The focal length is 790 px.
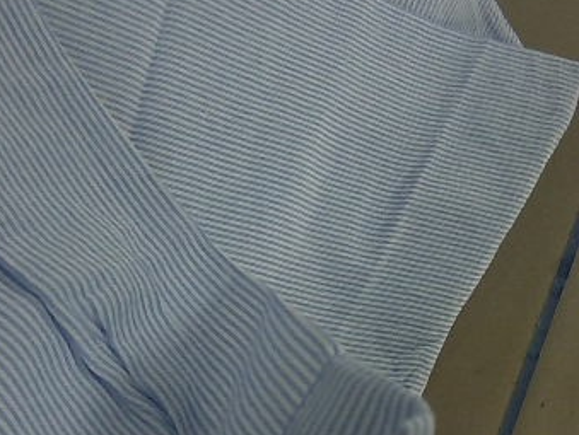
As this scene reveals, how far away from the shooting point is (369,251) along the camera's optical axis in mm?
337

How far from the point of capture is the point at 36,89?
0.853ft

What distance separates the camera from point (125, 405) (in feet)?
0.810

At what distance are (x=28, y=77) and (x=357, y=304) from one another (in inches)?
6.20

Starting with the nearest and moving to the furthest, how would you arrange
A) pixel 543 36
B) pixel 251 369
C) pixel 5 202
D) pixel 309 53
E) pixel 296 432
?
pixel 296 432 → pixel 251 369 → pixel 5 202 → pixel 309 53 → pixel 543 36

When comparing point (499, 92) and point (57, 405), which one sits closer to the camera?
point (57, 405)

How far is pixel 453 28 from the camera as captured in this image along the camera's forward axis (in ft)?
1.241

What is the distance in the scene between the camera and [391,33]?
35.0cm

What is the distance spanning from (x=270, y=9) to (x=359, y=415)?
0.597ft

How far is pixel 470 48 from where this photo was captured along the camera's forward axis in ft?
1.206

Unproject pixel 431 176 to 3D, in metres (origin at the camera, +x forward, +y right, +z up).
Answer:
(0.351, 0.063, 0.018)

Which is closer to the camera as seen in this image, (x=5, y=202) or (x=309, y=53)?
(x=5, y=202)

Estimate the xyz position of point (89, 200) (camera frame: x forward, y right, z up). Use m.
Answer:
(0.263, -0.066, 0.005)

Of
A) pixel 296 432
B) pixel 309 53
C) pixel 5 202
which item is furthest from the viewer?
pixel 309 53

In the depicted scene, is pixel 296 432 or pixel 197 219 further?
pixel 197 219

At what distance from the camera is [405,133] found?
35.3 centimetres

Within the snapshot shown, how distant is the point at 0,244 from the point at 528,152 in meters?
0.235

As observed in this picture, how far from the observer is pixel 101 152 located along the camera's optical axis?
0.879 ft

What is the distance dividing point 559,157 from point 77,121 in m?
0.271

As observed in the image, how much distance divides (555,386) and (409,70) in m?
0.195

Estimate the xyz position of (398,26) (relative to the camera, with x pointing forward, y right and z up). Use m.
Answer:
(0.352, 0.048, 0.083)

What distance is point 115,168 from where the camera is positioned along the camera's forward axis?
26.9cm

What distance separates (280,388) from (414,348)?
0.459ft
